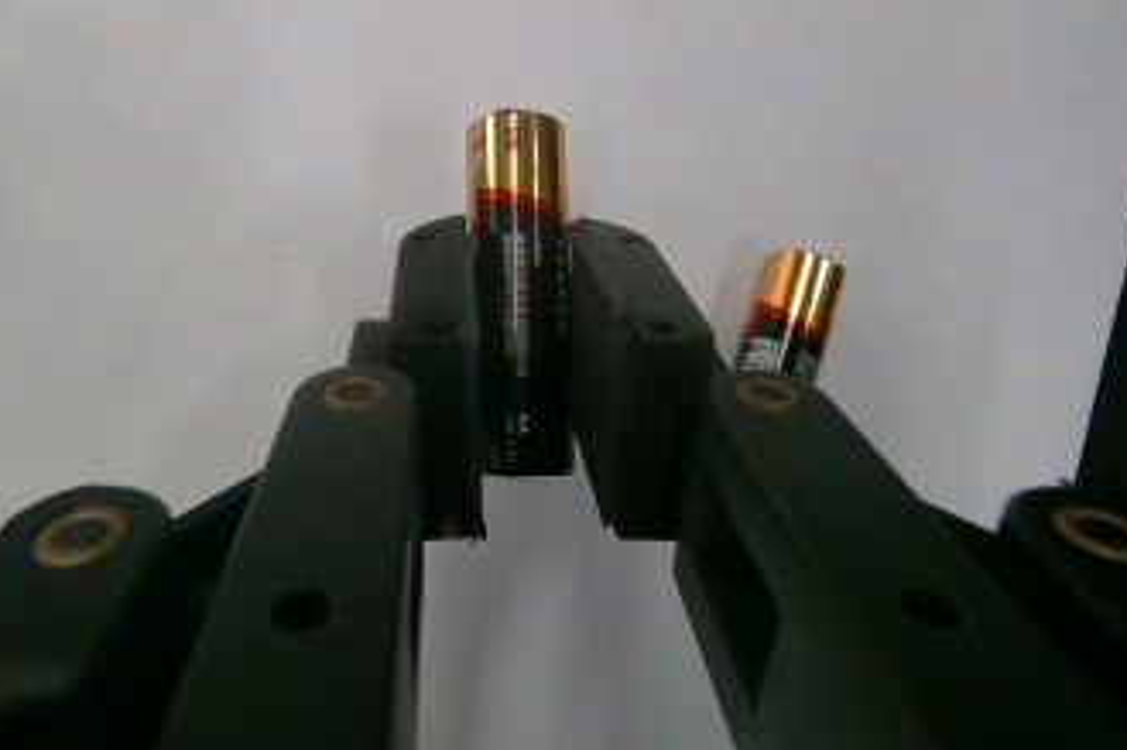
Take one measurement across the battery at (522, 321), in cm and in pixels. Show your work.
Physical size ~ 5.1 cm
Endpoints: (514, 110), (528, 473)
Size in the image = sqrt((528 - 514)**2 + (473 - 110)**2) = 363 px
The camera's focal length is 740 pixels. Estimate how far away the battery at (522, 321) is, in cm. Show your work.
Depth = focal length * physical size / size in the image = 740 * 5.1 / 363 = 10.4 cm
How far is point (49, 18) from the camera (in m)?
0.14
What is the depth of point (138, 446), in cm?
12.8
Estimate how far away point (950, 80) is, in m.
0.15
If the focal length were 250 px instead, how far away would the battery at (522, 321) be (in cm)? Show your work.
Depth = focal length * physical size / size in the image = 250 * 5.1 / 363 = 3.5 cm
